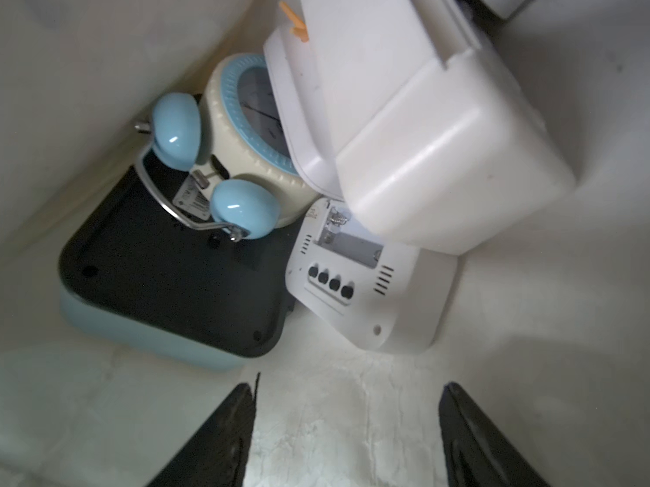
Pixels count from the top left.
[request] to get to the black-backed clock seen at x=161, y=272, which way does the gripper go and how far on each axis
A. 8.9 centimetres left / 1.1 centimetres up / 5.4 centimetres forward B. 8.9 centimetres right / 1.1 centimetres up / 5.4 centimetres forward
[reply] A. 8.9 centimetres left / 1.1 centimetres up / 5.4 centimetres forward
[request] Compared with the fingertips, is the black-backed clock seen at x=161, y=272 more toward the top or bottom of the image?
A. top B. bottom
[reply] A. top
